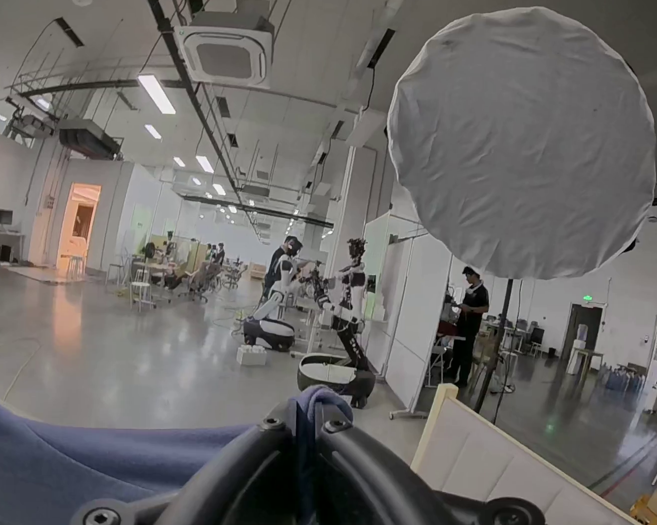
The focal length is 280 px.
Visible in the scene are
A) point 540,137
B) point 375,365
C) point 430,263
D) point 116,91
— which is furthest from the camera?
point 116,91

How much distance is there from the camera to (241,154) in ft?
24.344

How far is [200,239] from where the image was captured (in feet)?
22.037

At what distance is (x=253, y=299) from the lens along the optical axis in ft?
21.096

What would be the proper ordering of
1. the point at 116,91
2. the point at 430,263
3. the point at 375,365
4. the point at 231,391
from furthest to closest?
the point at 116,91, the point at 375,365, the point at 430,263, the point at 231,391

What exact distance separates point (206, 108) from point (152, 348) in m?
4.940

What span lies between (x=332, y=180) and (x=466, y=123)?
6.755 meters

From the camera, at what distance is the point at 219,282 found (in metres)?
6.545

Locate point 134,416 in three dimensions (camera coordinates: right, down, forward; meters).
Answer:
(-1.303, 1.026, 1.419)

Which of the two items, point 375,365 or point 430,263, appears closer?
point 430,263

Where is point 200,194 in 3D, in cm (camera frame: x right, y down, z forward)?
(-338.3, -187.0, 699.7)

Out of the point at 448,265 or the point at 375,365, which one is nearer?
the point at 448,265

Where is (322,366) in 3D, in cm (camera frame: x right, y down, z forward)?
(-4.7, 93.5, 243.6)

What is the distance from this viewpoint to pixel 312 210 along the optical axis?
24.116ft

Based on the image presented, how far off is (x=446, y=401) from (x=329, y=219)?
6.568 meters

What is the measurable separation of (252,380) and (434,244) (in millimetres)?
2259

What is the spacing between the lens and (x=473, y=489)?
1.704 feet

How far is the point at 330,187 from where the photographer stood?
7127mm

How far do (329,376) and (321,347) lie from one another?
1813 mm

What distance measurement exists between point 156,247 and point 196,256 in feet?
3.255

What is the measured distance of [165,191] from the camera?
6.459m

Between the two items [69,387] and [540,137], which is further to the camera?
[69,387]

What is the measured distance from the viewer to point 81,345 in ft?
7.005
